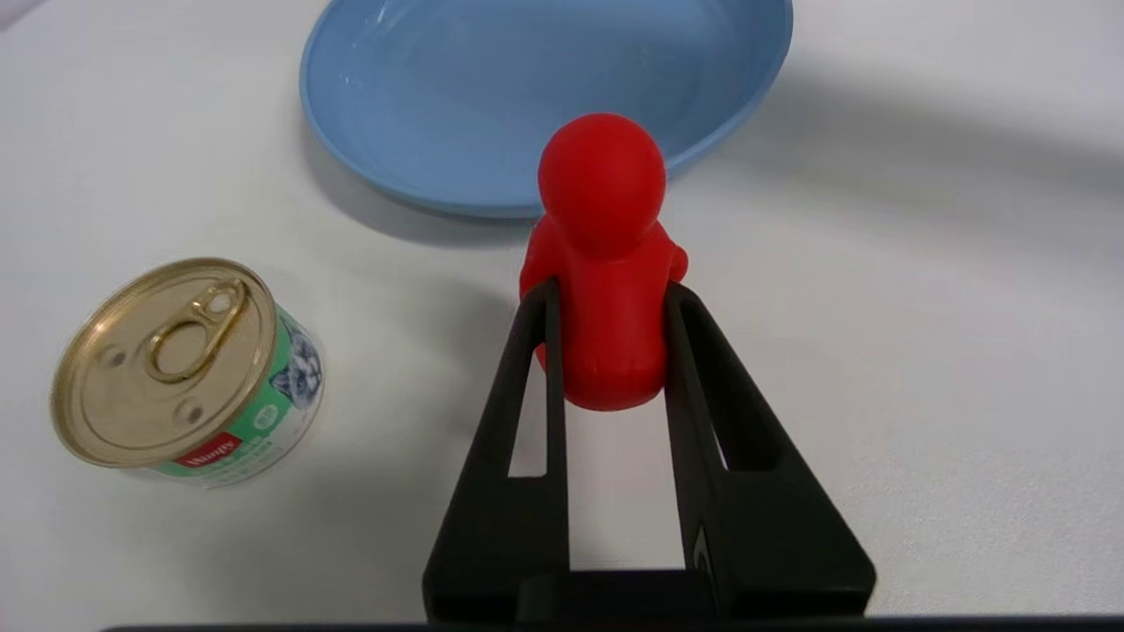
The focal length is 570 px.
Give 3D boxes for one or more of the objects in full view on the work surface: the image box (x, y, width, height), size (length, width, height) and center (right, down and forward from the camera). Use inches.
tin can: [51, 258, 272, 229], [2.5, 2.5, 1.4], [-4.3, 0.8, 7.0] in

